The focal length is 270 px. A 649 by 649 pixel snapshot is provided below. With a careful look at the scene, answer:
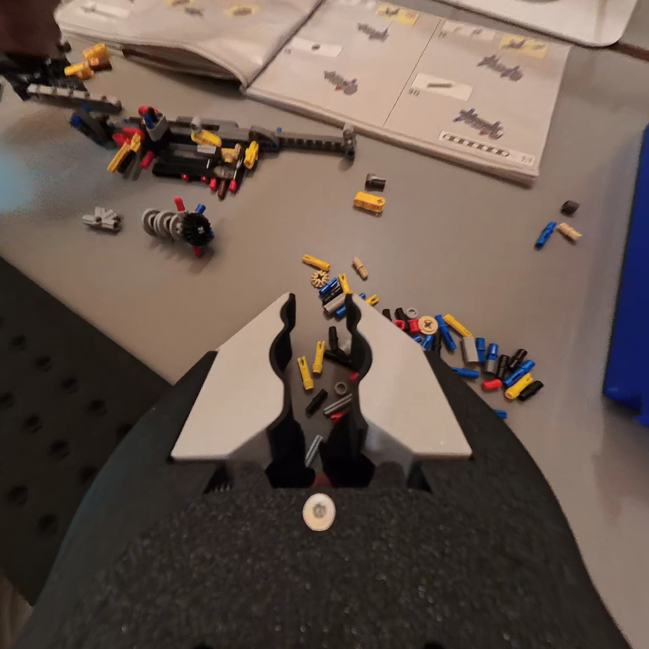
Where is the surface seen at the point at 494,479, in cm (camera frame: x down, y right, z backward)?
(3.3, 3.6, -5.8)

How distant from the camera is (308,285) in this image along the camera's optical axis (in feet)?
0.626

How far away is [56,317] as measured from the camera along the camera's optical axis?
0.165m

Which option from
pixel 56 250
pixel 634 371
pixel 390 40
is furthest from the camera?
pixel 390 40

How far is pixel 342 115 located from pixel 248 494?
0.292 meters

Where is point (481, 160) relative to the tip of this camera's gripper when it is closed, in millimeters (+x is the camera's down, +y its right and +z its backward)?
(-119, 130, -71)

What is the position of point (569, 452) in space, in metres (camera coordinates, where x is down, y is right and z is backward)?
(0.072, 0.139, -0.154)

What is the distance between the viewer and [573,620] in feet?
0.127

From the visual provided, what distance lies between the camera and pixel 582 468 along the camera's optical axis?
5.96 inches

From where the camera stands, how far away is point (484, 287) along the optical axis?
0.190m

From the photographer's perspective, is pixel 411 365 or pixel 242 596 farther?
pixel 411 365

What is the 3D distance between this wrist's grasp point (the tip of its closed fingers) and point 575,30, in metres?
0.419

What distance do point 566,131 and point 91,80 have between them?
1.466 feet

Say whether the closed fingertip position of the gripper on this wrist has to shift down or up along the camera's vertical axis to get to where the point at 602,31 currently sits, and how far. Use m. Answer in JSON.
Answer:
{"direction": "up", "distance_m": 0.294}

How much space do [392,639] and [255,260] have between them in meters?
0.193

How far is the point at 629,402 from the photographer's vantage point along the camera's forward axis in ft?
0.502

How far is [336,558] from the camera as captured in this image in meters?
0.044

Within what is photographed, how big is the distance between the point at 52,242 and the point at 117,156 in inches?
3.27

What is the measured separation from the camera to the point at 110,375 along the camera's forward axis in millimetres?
150

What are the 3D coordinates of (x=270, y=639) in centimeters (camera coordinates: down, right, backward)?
(4.3, -0.7, -3.7)

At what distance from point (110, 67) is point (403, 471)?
42.3 cm

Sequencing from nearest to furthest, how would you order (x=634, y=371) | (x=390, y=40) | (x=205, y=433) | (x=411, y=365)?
(x=205, y=433) < (x=411, y=365) < (x=634, y=371) < (x=390, y=40)

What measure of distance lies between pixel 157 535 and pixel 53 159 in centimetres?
32.3

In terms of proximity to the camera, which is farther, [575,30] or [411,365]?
[575,30]

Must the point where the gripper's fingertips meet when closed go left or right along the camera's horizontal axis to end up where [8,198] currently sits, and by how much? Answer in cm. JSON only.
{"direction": "left", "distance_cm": 24.9}

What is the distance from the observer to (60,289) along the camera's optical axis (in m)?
0.189

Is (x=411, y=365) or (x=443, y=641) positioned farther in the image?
(x=411, y=365)
